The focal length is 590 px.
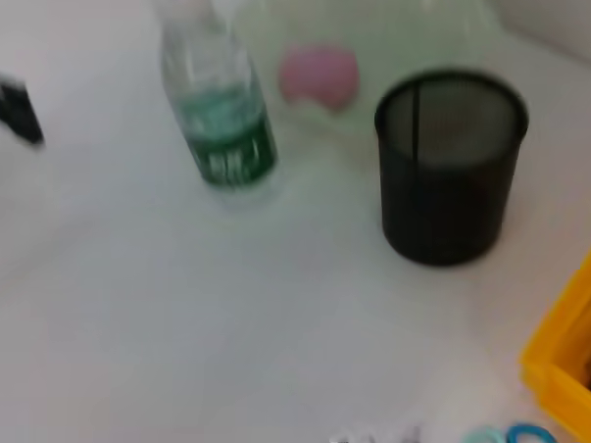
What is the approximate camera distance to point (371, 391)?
34.5cm

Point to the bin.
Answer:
(572, 370)

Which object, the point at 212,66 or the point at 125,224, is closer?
the point at 212,66

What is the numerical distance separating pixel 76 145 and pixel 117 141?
35mm

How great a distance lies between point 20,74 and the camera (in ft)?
1.943

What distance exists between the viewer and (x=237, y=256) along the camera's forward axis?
418 mm

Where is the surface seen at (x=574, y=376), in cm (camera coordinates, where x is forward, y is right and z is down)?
(31.9, 15.0, 8.4)

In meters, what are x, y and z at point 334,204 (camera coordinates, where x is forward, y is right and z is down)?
(0.434, 0.029, -0.013)

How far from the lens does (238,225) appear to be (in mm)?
436

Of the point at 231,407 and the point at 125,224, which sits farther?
the point at 125,224

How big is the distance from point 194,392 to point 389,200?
16.6cm

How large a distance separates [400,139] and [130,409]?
229 millimetres

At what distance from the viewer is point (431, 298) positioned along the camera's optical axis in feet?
1.235

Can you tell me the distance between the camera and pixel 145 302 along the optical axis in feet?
1.329

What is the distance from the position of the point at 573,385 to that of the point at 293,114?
0.304m

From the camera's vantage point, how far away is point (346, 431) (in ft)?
1.096

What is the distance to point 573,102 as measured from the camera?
1.513 feet

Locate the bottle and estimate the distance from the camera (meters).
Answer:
[220, 105], 0.370 meters
